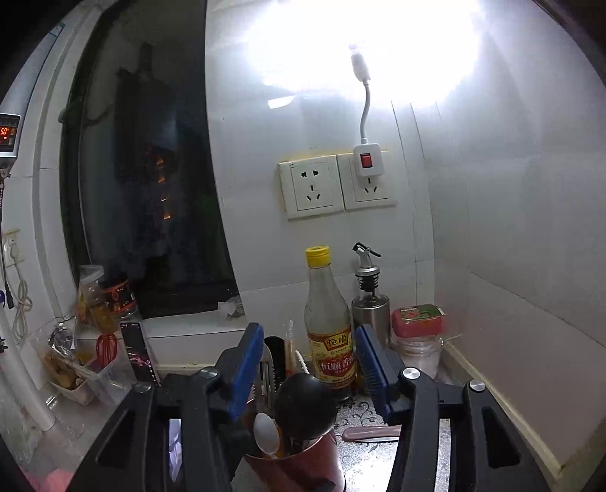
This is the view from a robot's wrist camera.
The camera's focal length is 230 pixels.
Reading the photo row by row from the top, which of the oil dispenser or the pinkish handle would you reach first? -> The oil dispenser
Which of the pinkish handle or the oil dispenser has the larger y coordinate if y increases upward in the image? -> The oil dispenser
